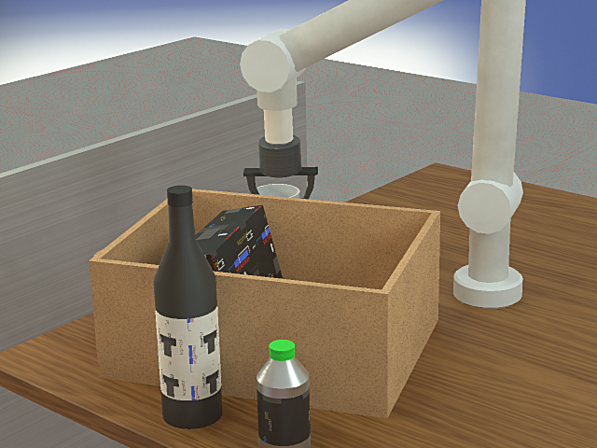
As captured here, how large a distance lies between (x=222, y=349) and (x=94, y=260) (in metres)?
0.203

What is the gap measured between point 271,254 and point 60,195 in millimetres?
597

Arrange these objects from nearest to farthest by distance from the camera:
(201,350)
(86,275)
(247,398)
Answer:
1. (201,350)
2. (247,398)
3. (86,275)

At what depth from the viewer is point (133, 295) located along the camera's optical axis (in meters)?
1.593

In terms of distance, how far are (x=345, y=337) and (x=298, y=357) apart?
72mm

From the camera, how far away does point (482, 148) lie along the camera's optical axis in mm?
1772

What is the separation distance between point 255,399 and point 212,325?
15.0 cm

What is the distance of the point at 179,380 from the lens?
1.501 metres

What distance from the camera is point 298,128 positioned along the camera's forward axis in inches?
106.36

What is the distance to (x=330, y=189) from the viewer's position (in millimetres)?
5120

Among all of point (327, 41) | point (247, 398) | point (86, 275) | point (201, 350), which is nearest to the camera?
point (201, 350)

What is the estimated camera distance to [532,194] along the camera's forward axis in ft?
7.570

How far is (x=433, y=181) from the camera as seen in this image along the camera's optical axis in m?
2.391

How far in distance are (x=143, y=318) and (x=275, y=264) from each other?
25.7 cm

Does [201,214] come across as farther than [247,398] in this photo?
Yes

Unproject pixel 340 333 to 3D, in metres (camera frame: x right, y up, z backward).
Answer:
(0.052, -0.135, -1.516)

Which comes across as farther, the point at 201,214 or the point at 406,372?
the point at 201,214

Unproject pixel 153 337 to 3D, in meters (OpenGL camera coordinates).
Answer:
(-0.190, -0.148, -1.606)

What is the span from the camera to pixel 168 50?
7.660 metres

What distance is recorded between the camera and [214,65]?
285.71 inches

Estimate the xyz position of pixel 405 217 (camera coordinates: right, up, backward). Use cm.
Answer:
(15.2, 0.9, -175.2)

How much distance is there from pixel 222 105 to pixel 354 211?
0.809 metres
